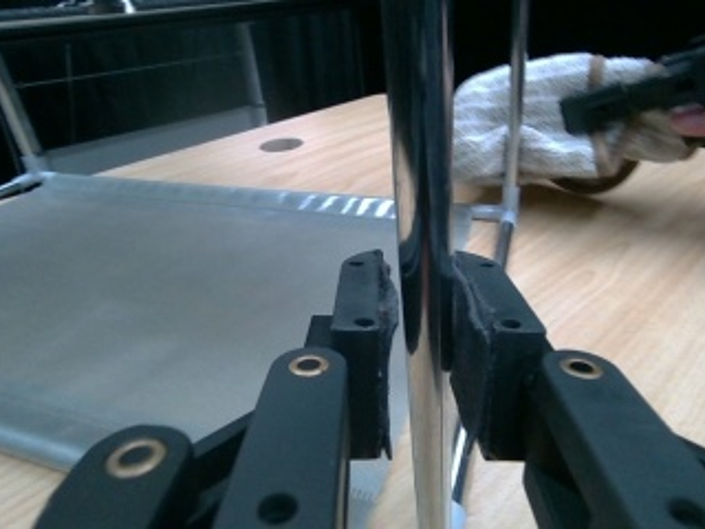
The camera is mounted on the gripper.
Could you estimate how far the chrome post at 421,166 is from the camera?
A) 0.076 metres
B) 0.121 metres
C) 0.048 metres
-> A)
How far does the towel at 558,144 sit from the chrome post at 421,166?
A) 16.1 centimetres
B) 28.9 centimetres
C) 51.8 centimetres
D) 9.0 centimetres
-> B)
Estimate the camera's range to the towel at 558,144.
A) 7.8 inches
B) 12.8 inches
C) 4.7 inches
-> B)
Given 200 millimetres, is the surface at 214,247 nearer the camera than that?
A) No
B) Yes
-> A)
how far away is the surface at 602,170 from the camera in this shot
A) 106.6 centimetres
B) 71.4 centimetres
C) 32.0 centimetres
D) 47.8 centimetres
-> C)
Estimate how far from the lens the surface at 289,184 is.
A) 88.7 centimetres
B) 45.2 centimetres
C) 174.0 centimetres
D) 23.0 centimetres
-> B)
